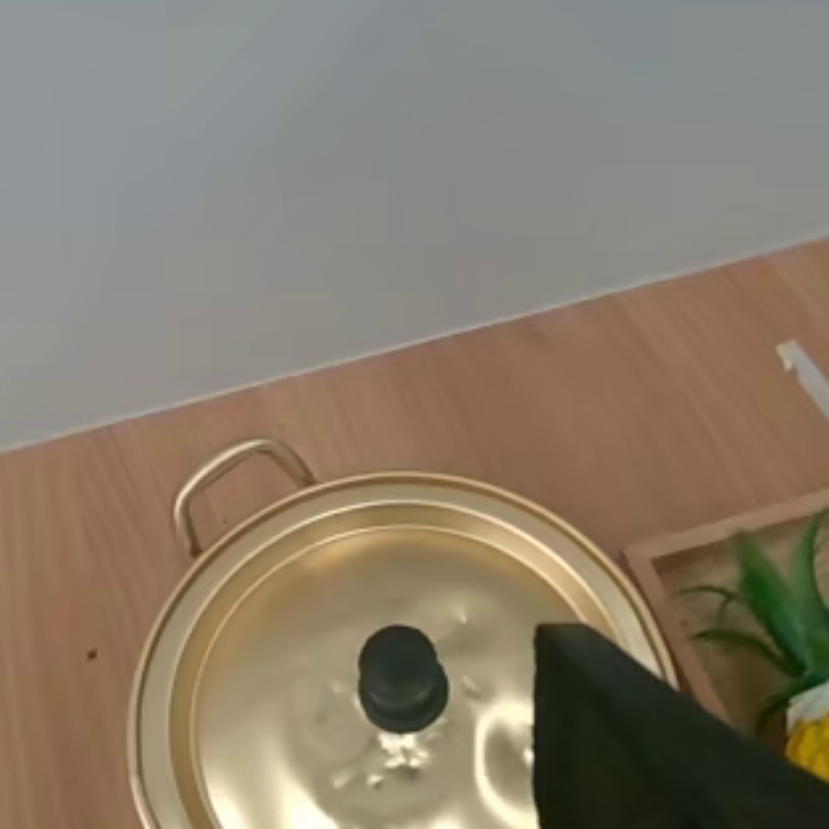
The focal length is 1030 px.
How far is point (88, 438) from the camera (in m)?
0.488
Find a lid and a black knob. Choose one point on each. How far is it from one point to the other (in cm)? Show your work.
Lid: pixel (330, 714), depth: about 31.6 cm
Black knob: pixel (401, 675), depth: about 29.7 cm
Gap in the image plane: about 2.7 cm
Depth gap = 31.6 - 29.7 = 1.9 cm
Total distance = sqrt(gap in the image plane^2 + depth gap^2) = sqrt(2.7^2 + 1.9^2) = 3.3 cm
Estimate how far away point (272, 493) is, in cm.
46.1
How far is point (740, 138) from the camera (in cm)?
45.9
